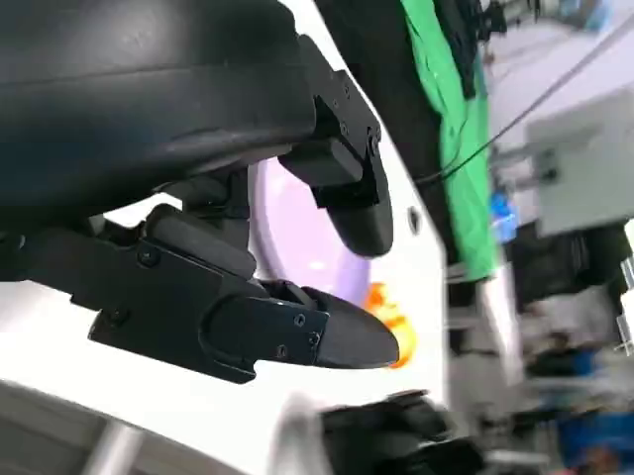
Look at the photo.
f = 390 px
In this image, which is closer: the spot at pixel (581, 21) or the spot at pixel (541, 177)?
The nearer one is the spot at pixel (581, 21).
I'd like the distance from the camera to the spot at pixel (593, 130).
It's 119.9cm away.
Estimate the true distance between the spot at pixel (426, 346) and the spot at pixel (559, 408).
Estimated: 312.5cm.
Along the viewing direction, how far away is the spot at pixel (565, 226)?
109.9cm or so.
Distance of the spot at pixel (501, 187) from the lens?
Maybe 159.9cm.
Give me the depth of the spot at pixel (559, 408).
302.4cm.
